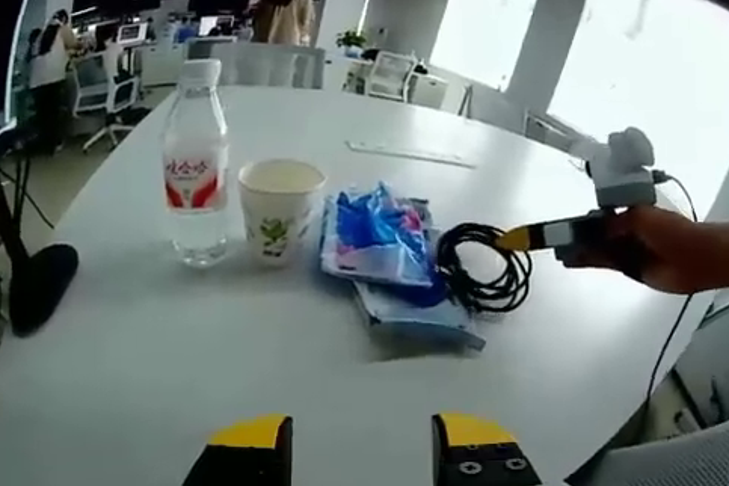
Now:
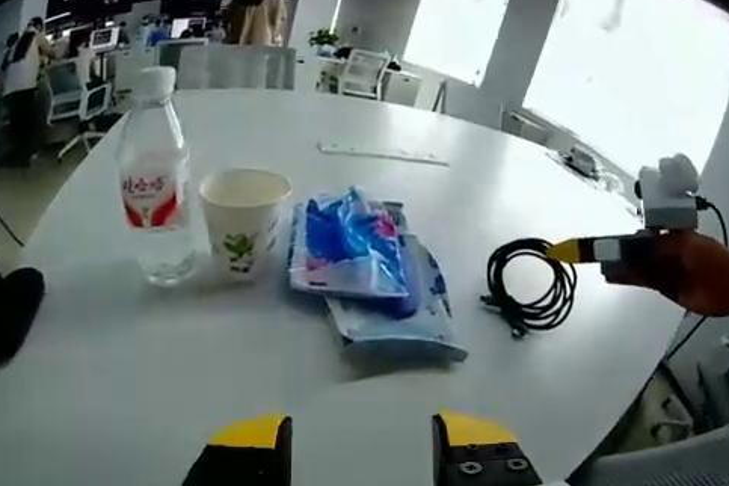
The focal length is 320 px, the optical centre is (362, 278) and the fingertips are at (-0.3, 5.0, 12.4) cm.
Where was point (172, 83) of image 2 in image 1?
[218, 74]
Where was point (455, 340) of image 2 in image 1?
[474, 329]
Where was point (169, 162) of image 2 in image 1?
[212, 148]
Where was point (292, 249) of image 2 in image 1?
[323, 237]
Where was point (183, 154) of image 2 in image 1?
[225, 141]
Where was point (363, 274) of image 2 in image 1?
[391, 262]
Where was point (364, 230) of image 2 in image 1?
[392, 223]
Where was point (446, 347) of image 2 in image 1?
[465, 335]
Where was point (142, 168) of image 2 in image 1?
[186, 152]
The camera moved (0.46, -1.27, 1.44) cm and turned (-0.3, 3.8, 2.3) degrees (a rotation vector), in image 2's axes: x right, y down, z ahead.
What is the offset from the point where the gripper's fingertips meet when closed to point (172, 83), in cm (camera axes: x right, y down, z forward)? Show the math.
Same point in image 1: (218, 74)
Lens distortion: too large to triangulate
Estimated depth ≈ 15.3 cm
Right of the camera ≈ -12.5 cm
Down from the camera ≈ -12.8 cm
Offset = (right, down, depth) − fingertips = (-12.5, -12.8, 15.3) − (-0.3, 5.0, 12.4) = (-12.2, -17.8, 2.9) cm
Between the fingers? no
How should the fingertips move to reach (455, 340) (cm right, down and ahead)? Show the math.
Same point in image 1: (474, 329)
Lens distortion: small
Without the rotation = (474, 329) rotated by (0.3, -3.8, -2.3) degrees = (452, 322)
Parallax in y = 322 − 340 = -18 px
Pixels from centre = 322 − 278 = 44 px
Depth = (focal length × move down − pixels from centre × move ahead) / parallax = (320 × (-1.27) − 44 × 1.44) / (-18) = (-406.4 − 63.36) / (-18) = -469.76 / (-18) = 26.1 cm
Right of the camera ≈ 7.9 cm
Down from the camera ≈ 5.3 cm
Offset = (right, down, depth) − fingertips = (7.9, 5.3, 26.1) − (-0.3, 5.0, 12.4) = (8.2, 0.3, 13.7) cm
Between the fingers? no
